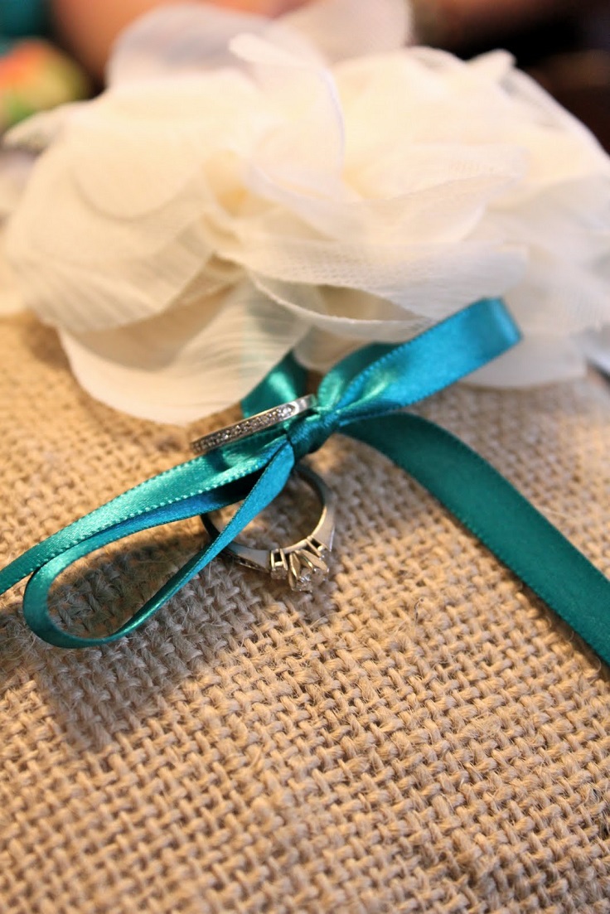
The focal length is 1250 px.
Q: Does the silver ring at column 297, row 553 fit in 30 mm of space side to side? (Y/N)
A: Y.
